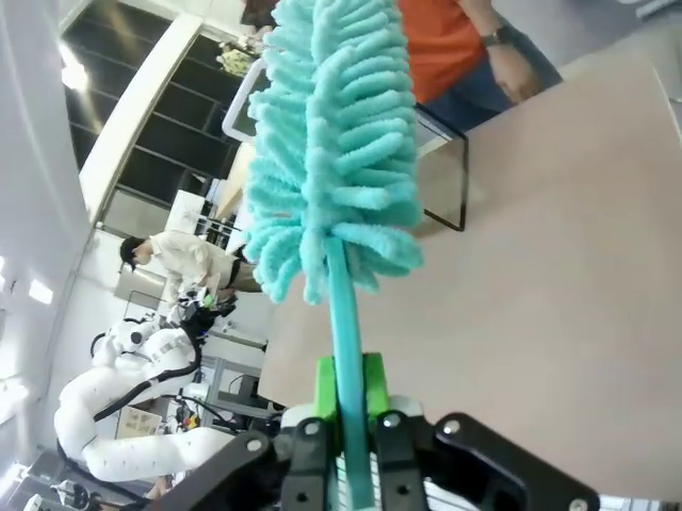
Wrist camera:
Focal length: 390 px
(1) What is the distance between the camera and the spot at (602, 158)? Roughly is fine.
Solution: Somewhere near 0.4 m.
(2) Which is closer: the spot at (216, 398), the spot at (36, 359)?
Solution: The spot at (216, 398) is nearer the lens.
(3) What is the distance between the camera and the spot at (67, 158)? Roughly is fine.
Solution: 3.2 m.
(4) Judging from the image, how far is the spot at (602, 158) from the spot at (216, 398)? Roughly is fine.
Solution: About 2.5 m apart.
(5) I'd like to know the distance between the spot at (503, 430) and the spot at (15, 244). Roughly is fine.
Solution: About 3.7 m, straight-line.
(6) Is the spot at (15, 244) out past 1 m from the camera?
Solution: yes
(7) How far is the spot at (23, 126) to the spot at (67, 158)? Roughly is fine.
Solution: I'd say 1.4 m.
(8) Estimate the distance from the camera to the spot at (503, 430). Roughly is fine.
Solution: About 0.4 m from the camera.
